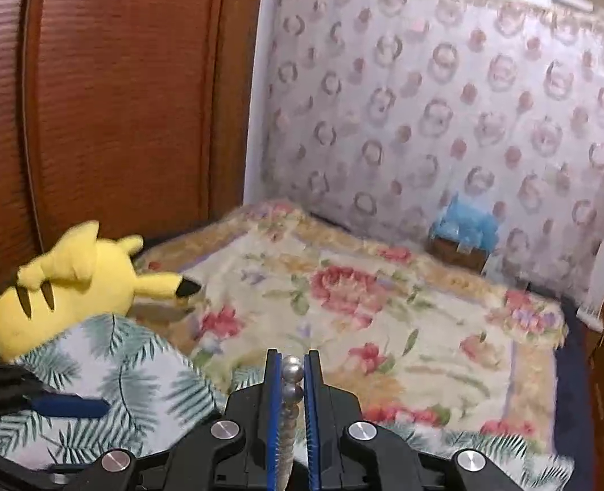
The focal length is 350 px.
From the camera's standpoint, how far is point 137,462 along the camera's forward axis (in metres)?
0.06

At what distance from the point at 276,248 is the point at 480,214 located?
1.18 m

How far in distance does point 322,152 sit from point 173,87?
46.69 inches

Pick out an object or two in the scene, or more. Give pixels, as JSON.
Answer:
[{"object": "brown wardrobe", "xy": [10, 91]}]

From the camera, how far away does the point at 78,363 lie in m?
0.36

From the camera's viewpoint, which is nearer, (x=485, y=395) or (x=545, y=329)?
(x=485, y=395)

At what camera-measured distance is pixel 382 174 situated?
1.98 meters

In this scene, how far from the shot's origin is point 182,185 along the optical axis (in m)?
1.26

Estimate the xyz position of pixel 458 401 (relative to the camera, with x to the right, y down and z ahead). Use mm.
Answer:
(371, 359, 706)

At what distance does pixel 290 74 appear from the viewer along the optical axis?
6.643 feet

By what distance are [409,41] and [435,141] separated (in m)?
0.58

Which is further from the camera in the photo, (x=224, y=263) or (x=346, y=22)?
(x=346, y=22)

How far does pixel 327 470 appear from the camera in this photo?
0.216ft

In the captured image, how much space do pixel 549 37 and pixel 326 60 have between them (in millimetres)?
1293

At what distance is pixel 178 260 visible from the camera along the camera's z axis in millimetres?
1027

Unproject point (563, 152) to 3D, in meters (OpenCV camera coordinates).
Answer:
(1.349, -0.515, 1.396)

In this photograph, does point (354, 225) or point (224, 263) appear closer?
point (224, 263)

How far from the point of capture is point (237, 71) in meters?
1.95
